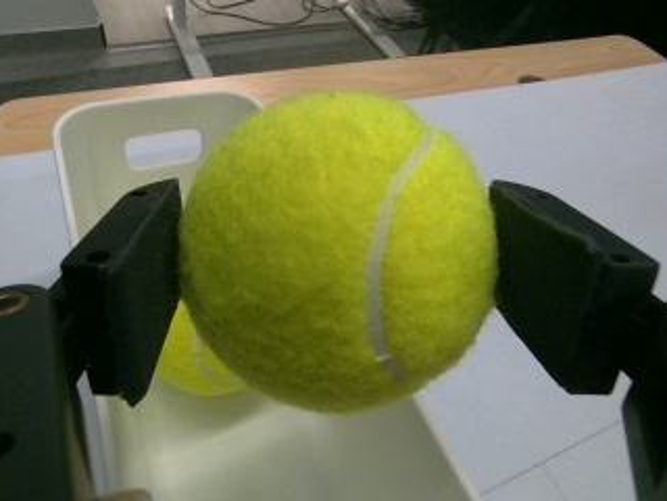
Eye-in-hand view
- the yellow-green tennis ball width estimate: 3 in
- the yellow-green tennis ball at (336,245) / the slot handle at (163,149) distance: 11 in
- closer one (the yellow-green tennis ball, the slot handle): the yellow-green tennis ball
